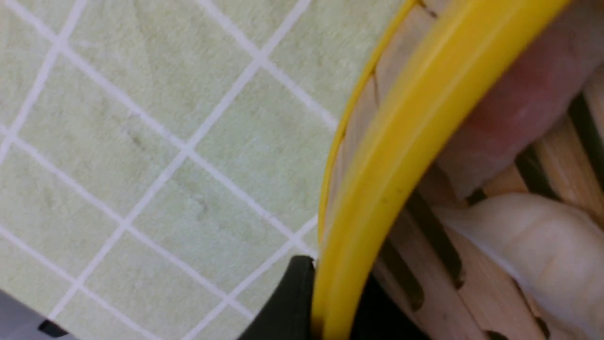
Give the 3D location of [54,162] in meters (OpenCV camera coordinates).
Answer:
(-0.087, -0.005, 0.146)

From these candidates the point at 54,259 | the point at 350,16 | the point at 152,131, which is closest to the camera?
the point at 350,16

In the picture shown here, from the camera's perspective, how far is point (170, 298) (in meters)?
0.171

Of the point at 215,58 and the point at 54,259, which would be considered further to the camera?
the point at 54,259

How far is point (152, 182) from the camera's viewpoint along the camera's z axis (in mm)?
145

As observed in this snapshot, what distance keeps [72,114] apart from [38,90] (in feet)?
0.040

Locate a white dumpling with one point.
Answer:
[533, 240]

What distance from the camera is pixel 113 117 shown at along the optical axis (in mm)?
135

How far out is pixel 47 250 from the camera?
16.7 cm

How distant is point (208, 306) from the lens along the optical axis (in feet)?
0.559

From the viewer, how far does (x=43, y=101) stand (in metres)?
0.136

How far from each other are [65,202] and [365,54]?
0.386 ft

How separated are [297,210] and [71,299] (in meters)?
0.108

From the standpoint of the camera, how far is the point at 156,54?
0.123 metres

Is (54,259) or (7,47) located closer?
(7,47)

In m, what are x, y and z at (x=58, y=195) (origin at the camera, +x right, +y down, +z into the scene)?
(-0.090, 0.006, 0.153)

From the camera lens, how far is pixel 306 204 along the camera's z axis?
0.141m
